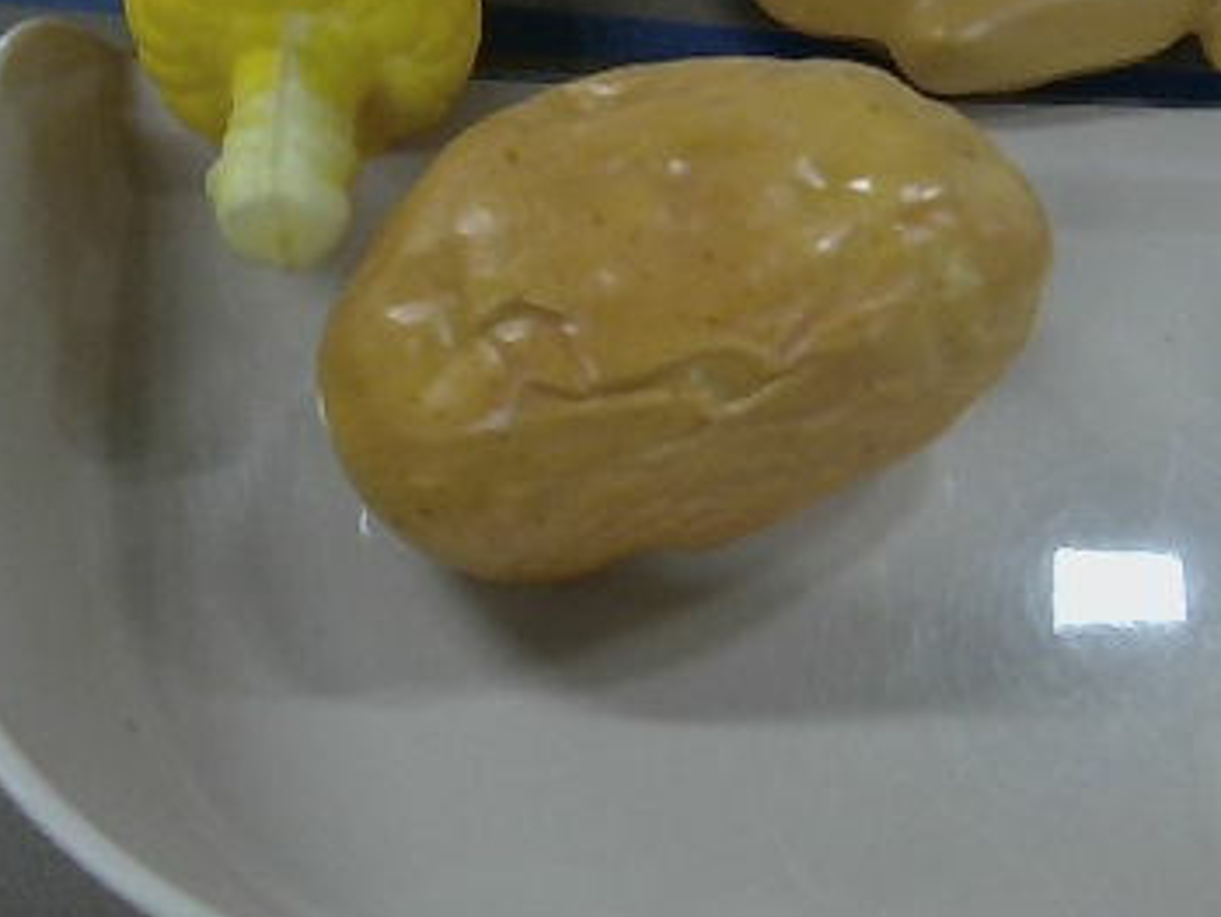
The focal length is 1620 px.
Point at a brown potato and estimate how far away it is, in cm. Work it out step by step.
Location: (685, 294)
Opposite edges: (341, 448), (1004, 154)
Size in pixels = √((1004 − 341)² + (448 − 154)²) = 725 px
Physical size ≈ 9.1 cm
Distance = focal length × physical size / size in pixels = 1620 × 9.1 / 725 = 20.3 cm
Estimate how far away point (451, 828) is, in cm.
21.1
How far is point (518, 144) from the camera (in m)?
0.199
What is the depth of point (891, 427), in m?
0.200
